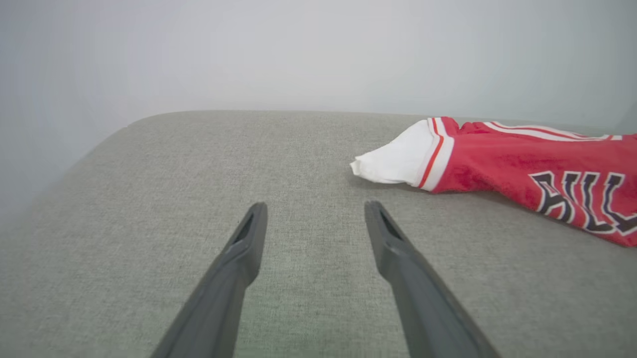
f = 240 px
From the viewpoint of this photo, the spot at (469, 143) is 21.6 centimeters away.
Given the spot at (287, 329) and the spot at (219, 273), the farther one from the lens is the spot at (287, 329).
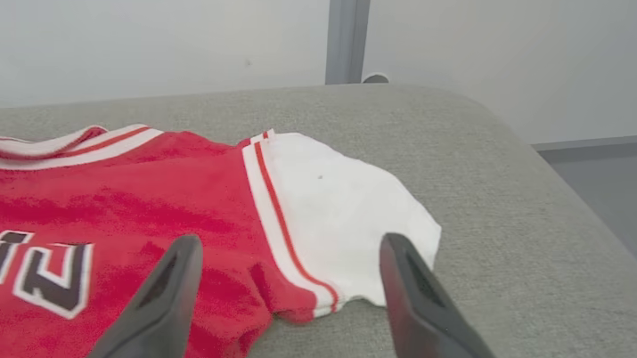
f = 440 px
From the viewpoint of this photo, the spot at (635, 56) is 71.7 centimeters away.
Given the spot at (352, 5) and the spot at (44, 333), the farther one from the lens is the spot at (352, 5).
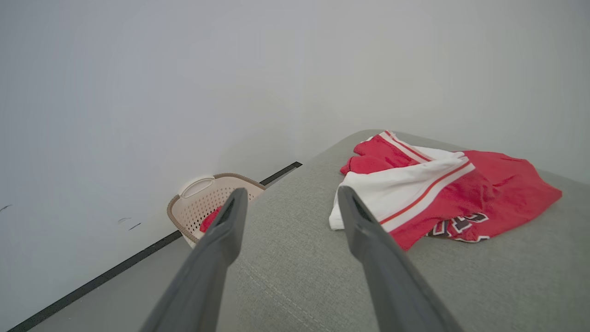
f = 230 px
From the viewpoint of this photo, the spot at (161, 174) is 67.5 centimeters away.
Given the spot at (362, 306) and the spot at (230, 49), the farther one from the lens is the spot at (230, 49).
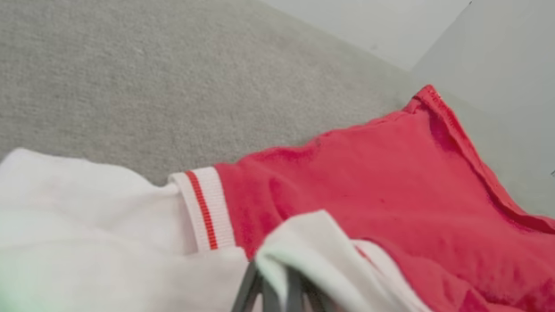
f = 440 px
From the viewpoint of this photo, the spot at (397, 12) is 65.4 centimeters away.
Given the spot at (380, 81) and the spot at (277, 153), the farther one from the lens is the spot at (380, 81).
